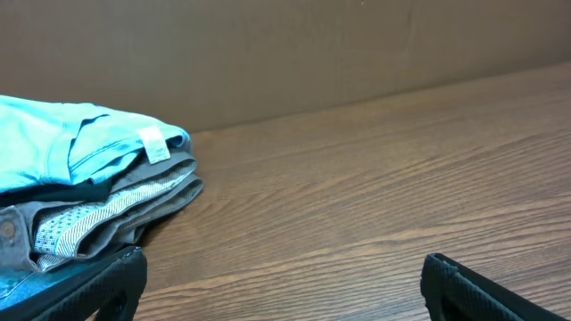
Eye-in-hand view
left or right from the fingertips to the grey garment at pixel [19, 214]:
left
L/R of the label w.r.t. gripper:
left
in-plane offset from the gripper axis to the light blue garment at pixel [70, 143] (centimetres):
left 23 and down 4
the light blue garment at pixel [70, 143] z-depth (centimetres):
30
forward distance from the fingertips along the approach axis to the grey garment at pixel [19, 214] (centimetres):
14
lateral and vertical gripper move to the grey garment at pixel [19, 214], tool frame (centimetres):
left 24 and down 8
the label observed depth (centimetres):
37
